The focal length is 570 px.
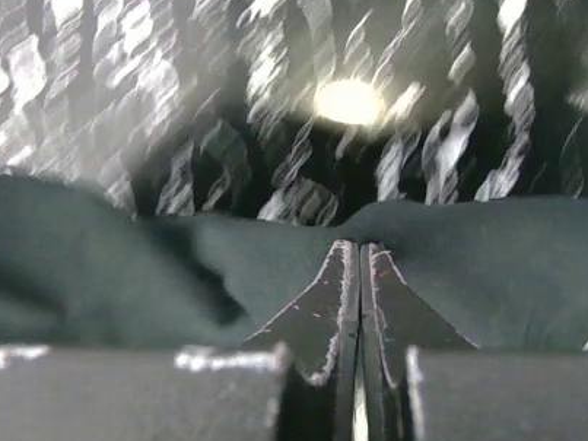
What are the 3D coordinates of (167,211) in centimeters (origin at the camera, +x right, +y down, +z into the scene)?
(-10.8, -0.9, 51.2)

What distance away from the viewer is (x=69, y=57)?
20.03 inches

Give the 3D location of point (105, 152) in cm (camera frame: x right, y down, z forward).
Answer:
(-16.4, -6.1, 52.2)

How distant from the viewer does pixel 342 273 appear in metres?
0.12

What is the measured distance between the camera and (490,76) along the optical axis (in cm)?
36.6

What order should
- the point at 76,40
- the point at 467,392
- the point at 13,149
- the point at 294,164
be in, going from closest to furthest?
1. the point at 467,392
2. the point at 294,164
3. the point at 76,40
4. the point at 13,149

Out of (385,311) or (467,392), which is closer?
(467,392)

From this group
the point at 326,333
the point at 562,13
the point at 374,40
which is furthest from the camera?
the point at 374,40

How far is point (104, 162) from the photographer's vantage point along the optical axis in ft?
1.73

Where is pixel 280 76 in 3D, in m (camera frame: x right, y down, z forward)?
(-0.010, -0.109, 0.431)

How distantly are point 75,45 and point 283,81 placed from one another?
19.7 centimetres

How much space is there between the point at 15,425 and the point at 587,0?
38.4 centimetres

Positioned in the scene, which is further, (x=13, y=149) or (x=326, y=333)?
(x=13, y=149)

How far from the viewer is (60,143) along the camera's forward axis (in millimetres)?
541

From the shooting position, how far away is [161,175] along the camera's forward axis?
505 millimetres

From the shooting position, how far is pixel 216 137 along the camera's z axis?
470 mm

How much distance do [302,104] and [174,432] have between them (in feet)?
1.34

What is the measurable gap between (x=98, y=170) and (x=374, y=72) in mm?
272

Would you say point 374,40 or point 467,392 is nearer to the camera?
point 467,392

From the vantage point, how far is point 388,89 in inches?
15.70

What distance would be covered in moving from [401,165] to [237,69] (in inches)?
5.86

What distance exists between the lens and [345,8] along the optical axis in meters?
0.40

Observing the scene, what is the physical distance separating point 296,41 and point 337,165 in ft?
0.32
